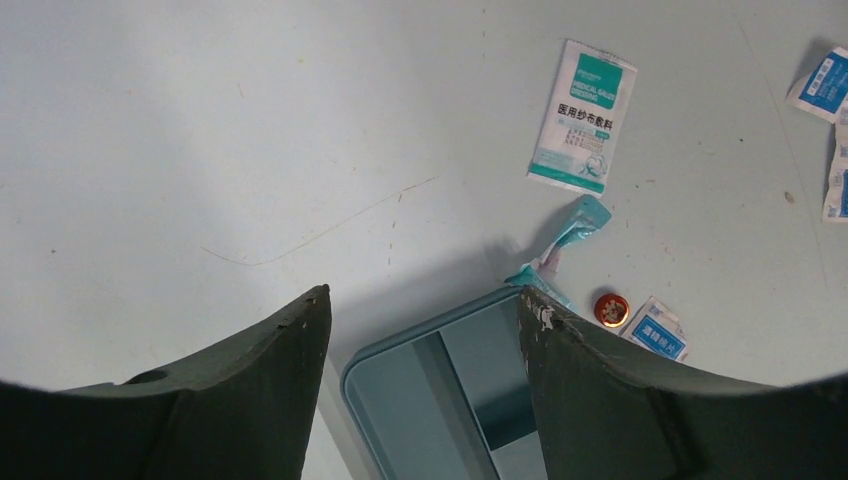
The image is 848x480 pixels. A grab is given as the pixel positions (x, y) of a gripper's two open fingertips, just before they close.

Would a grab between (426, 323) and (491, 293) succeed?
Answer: No

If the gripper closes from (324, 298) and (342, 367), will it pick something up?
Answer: No

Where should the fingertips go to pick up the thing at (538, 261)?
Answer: [[453, 288], [483, 320]]

